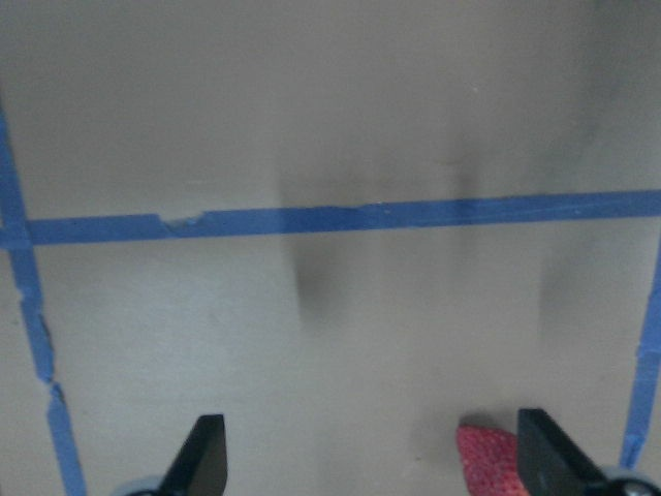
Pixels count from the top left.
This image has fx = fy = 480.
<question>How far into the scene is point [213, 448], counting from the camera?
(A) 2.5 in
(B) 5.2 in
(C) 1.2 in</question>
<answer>(B)</answer>
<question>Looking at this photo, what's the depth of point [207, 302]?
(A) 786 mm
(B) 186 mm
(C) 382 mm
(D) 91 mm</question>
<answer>(B)</answer>
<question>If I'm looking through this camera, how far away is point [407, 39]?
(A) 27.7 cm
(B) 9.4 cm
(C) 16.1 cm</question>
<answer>(C)</answer>
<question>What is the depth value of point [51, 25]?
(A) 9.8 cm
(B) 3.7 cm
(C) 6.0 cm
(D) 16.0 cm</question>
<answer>(D)</answer>
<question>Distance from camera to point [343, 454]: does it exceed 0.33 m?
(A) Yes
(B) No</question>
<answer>(B)</answer>
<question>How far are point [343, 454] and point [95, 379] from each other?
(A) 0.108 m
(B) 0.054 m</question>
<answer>(A)</answer>
